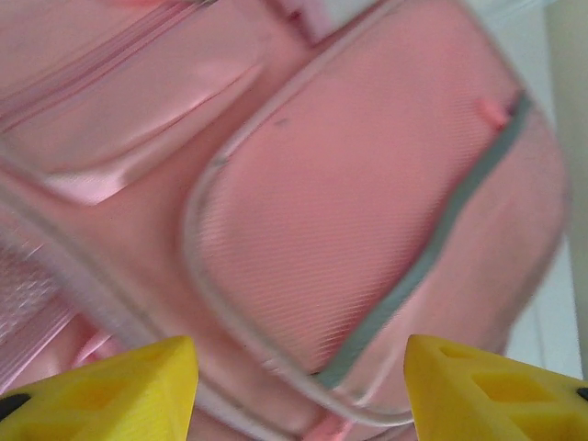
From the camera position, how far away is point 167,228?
134mm

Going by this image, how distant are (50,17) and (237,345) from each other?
0.433 ft

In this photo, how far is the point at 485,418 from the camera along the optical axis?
5.6 centimetres

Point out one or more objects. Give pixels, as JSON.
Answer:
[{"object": "mesh pocket", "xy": [349, 211]}]

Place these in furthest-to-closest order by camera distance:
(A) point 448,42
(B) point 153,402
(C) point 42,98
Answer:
(A) point 448,42 → (C) point 42,98 → (B) point 153,402

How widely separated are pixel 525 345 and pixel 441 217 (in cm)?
36.9

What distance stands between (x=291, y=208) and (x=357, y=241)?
0.037 metres

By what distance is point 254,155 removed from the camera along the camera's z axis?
143 millimetres

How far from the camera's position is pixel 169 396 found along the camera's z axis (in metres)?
0.077

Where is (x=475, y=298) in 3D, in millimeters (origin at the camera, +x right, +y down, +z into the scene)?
(93, 41, 185)

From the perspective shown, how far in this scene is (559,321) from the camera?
1.707ft

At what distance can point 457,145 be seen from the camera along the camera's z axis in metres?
0.200

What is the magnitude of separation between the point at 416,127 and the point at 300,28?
0.256ft

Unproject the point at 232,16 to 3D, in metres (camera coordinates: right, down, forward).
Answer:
(-0.025, -0.083, 0.147)

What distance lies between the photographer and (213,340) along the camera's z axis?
0.132 metres

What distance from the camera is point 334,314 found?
0.502 ft

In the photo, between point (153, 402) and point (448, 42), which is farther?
point (448, 42)

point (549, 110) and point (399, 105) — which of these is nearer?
point (399, 105)
